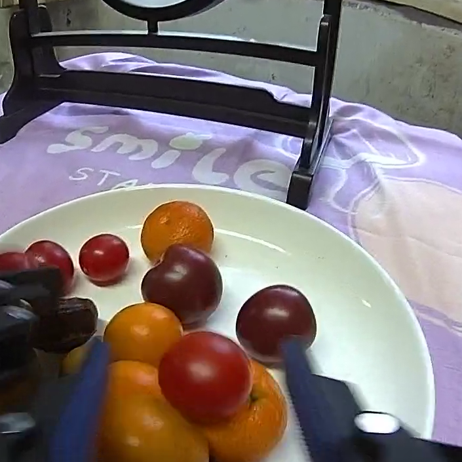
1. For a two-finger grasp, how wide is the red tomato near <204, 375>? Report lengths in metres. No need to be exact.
Looks like 0.03 m.
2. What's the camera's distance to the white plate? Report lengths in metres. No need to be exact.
Estimated at 0.19 m.
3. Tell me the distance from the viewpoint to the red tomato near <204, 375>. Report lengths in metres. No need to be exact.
Roughly 0.12 m.
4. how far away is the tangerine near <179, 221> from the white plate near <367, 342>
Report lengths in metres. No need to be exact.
About 0.13 m, straight-line.
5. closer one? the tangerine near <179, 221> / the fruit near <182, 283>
The fruit, I think.
